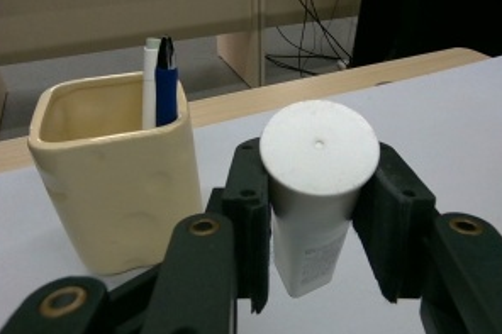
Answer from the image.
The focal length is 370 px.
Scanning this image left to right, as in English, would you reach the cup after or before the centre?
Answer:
before
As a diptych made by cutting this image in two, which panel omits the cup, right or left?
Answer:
right
